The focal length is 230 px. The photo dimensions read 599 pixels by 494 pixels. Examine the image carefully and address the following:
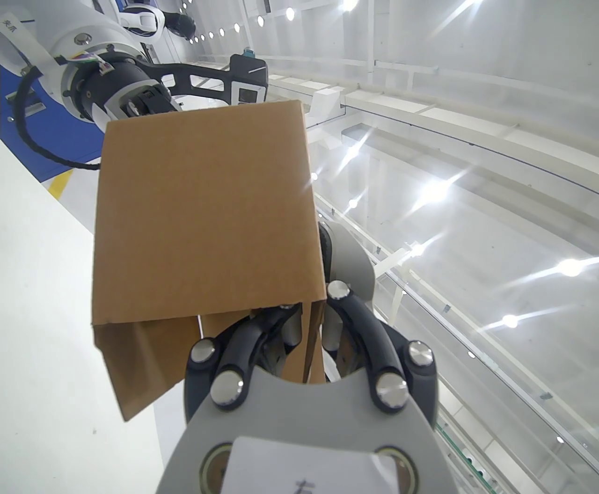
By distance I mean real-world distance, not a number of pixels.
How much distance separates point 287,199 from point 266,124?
36 millimetres

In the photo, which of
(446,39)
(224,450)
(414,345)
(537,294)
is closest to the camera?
(224,450)

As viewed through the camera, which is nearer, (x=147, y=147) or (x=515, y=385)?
(x=147, y=147)

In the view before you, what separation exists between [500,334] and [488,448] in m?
2.768

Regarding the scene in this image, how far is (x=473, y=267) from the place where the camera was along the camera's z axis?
3.733 meters

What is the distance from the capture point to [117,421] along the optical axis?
386 mm

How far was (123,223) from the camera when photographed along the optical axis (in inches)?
3.34

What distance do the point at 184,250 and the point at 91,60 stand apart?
6.86 inches

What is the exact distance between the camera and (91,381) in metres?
0.381

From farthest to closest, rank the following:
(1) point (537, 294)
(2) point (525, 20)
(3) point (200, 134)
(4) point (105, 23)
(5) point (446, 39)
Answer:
(1) point (537, 294), (5) point (446, 39), (2) point (525, 20), (4) point (105, 23), (3) point (200, 134)

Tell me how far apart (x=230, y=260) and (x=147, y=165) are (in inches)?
2.19

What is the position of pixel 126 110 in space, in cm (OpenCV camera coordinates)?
(-12.1, -8.2, 13.4)

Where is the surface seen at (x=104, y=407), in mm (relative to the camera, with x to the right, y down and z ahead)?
(-400, 326, 376)

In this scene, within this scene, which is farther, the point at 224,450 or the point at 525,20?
the point at 525,20

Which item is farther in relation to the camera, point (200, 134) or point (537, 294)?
point (537, 294)

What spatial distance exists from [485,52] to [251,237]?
12.060 ft

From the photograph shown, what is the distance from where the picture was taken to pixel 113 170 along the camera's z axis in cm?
8.7

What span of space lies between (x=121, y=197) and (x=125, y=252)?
0.077ft

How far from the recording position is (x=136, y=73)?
152mm

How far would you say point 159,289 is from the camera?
80 mm

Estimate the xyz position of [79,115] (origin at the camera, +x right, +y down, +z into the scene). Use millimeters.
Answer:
(-187, -97, 158)

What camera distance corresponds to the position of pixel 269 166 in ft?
0.307

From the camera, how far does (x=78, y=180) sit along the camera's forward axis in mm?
1981
